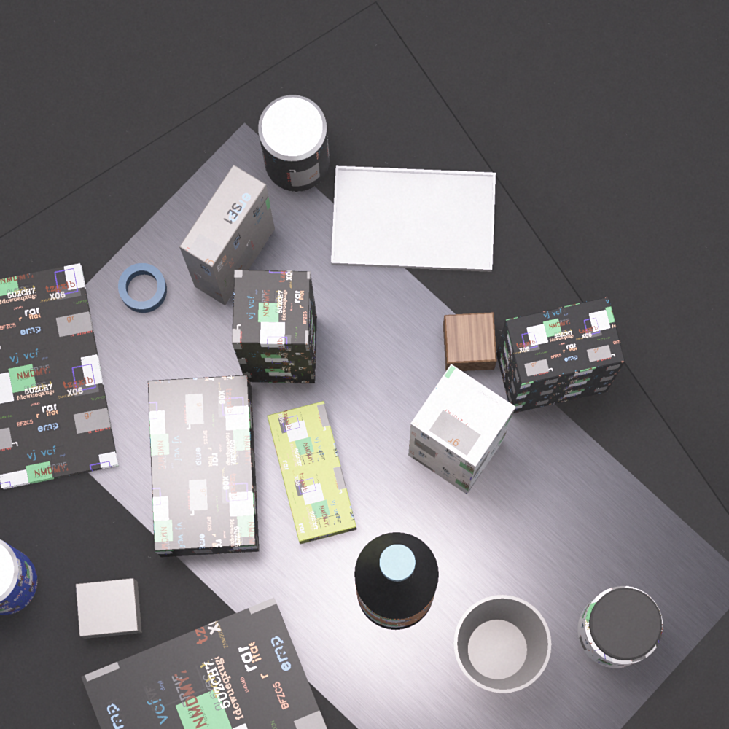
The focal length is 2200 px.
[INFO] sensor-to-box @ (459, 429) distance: 1.97 m
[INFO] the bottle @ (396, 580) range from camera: 1.86 m
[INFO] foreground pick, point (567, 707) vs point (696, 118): Point (567, 707)
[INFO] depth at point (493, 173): 2.22 m
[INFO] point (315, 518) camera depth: 2.14 m
